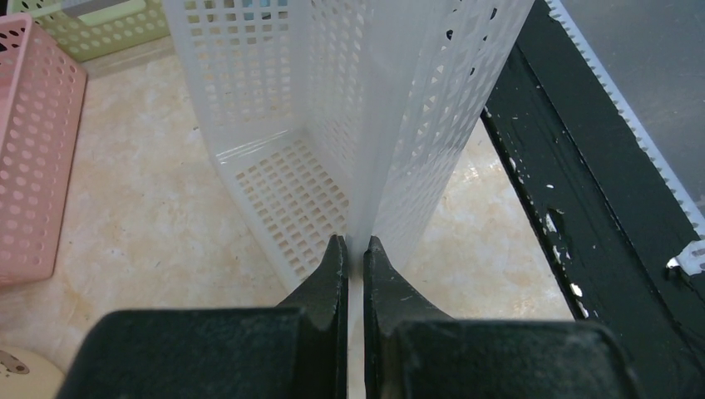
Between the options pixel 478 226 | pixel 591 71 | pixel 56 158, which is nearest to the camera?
pixel 478 226

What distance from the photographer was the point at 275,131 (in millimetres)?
331

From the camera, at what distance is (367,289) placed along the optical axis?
3.67 inches

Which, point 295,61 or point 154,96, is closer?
point 295,61

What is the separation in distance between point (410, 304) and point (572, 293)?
28.7cm

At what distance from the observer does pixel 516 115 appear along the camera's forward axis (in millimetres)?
364

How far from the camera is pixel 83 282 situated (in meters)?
0.368

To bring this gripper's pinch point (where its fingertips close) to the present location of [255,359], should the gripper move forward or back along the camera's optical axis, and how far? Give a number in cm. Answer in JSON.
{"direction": "back", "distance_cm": 11.8}

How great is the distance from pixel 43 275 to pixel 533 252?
482mm

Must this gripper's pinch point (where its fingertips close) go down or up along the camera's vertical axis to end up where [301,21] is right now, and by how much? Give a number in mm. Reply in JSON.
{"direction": "up", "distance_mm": 148}

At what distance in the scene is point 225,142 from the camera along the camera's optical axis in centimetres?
31.0

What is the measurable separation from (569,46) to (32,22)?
0.576 metres

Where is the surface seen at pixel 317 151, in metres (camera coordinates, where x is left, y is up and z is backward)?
(0.038, 0.045, -0.336)

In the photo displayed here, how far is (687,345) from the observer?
277 millimetres

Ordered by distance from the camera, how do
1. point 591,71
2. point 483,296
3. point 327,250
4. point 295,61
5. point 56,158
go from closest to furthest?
point 327,250 → point 295,61 → point 483,296 → point 591,71 → point 56,158

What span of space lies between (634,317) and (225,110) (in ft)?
1.218

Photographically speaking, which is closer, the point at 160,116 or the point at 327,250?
the point at 327,250

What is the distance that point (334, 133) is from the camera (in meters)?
0.301

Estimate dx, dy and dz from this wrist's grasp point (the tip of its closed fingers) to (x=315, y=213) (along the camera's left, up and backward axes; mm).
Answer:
(37, 8, -162)

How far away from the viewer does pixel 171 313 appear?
0.034 m

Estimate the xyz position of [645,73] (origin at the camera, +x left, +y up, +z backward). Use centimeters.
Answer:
(-28.8, 12.6, -35.6)

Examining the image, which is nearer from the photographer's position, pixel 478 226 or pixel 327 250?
pixel 327 250

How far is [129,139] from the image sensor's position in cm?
42.1

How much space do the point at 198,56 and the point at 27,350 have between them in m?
0.345

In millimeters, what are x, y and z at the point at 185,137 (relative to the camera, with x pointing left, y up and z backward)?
(198, 71, -411)

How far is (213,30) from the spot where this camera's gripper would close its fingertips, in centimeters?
18.8
